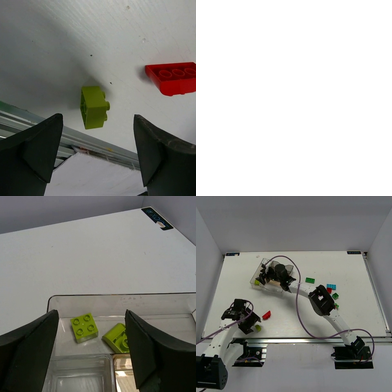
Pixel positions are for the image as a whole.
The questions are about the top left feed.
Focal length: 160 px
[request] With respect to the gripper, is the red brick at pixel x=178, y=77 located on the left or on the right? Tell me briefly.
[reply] right
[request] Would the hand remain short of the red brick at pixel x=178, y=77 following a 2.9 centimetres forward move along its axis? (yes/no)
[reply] yes
